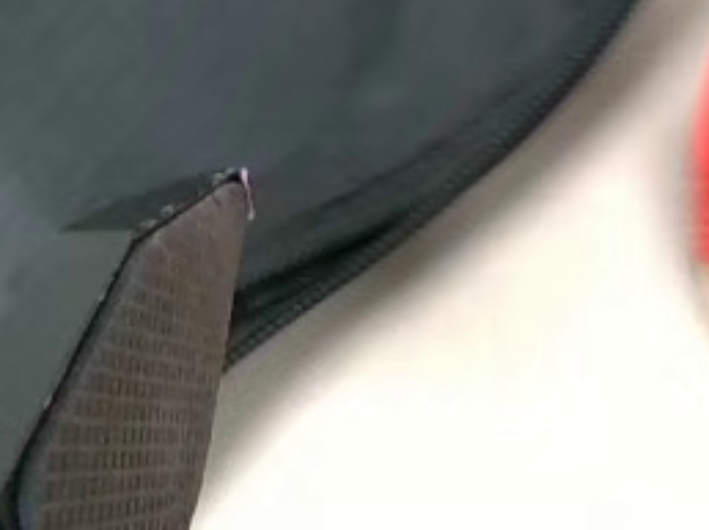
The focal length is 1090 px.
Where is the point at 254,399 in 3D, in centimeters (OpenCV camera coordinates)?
(-1.7, 2.2, 19.4)

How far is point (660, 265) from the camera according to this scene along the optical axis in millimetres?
182

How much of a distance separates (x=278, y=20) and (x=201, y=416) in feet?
0.400

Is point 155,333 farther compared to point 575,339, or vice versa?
point 575,339

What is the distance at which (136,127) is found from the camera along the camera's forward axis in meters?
0.206

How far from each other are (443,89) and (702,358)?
0.064 m

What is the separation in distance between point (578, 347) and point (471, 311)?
0.019 metres

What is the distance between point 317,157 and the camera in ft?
0.646

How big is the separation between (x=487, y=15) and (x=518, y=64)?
1.2cm

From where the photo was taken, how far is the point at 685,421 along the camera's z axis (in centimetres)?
17.7

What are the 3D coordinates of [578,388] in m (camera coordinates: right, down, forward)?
(0.038, 0.020, 0.183)

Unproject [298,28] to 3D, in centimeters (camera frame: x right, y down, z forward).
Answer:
(-1.1, -4.5, 20.3)

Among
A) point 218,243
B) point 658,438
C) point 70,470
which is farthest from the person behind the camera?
point 658,438

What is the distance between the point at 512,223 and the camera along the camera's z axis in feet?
0.621

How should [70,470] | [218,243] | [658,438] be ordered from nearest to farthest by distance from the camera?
[70,470], [218,243], [658,438]

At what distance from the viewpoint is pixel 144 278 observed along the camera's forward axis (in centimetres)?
8.1

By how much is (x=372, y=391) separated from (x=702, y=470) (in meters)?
0.056

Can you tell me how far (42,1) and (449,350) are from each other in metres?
0.107

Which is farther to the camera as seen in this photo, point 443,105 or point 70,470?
point 443,105

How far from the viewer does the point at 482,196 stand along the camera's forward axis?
0.191 metres

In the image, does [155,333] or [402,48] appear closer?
[155,333]

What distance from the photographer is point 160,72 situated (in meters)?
0.208

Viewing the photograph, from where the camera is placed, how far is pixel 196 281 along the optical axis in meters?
0.095
